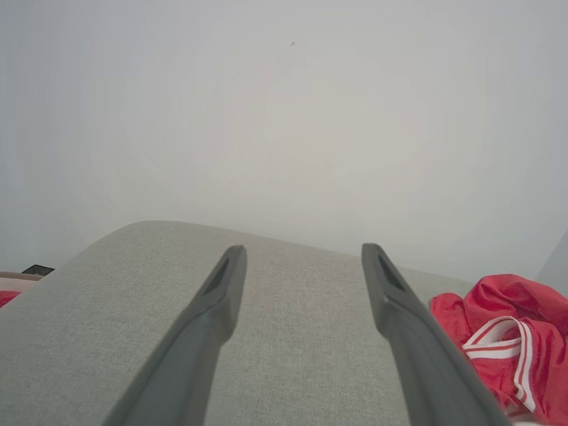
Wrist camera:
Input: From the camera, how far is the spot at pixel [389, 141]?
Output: It's roughly 0.60 meters from the lens.
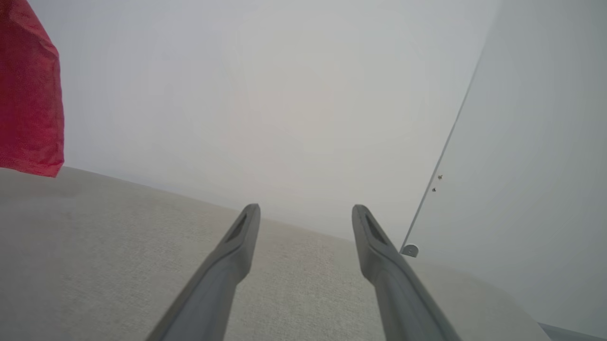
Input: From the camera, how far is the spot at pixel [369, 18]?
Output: It's roughly 0.47 meters from the lens.
